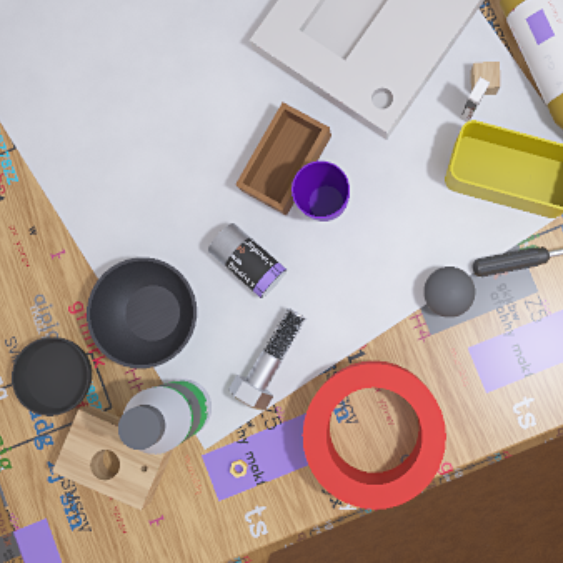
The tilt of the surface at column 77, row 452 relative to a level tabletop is 0°.
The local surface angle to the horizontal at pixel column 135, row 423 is 0°.
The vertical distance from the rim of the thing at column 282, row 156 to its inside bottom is 0.027 m.
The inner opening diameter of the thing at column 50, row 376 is 0.063 m.
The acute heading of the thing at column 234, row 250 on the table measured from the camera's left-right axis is 42°.
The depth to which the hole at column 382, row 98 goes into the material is 0.013 m.
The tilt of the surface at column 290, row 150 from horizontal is 0°.
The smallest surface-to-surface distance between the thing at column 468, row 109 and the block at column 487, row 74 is 0.005 m.
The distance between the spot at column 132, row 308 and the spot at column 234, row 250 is 0.109 m.
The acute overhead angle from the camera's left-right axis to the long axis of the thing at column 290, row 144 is 61°.
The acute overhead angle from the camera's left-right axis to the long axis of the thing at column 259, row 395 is 60°.
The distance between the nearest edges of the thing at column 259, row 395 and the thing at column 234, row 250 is 0.022 m.
